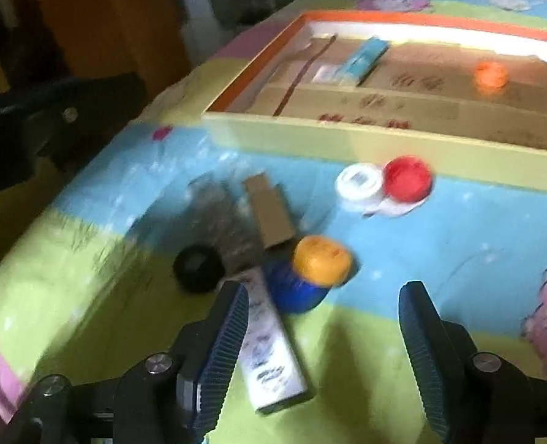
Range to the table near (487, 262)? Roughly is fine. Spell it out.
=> Eighteen centimetres
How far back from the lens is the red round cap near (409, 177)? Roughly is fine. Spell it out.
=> Twenty-two centimetres
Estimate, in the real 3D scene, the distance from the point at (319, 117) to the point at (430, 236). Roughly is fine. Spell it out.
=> Fourteen centimetres
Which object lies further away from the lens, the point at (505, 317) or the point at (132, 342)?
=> The point at (132, 342)
